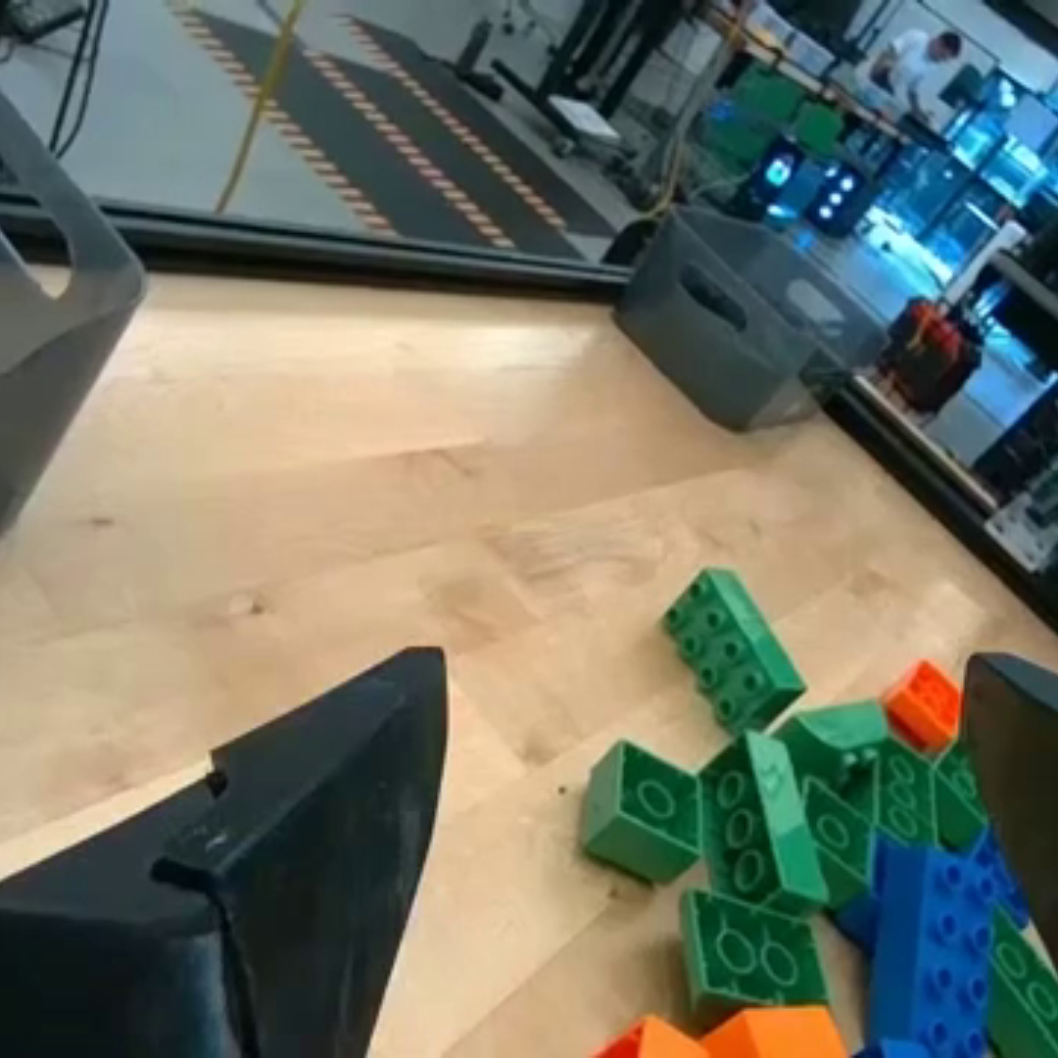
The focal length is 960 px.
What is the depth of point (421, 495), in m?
0.384
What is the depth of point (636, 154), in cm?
460.4
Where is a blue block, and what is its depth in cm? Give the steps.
Location: (930, 997)
Endpoints: (877, 948), (989, 954)
Size in pixels = √((989 - 877)² + (954 - 948)²) = 112 px
True size ≈ 3.7 cm
Distance from the camera = focal length × true size / size in pixels = 960 × 3.7 / 112 = 31.7 cm
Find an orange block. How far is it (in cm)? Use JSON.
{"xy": [921, 703], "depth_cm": 45.1}
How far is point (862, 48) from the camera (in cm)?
420.0
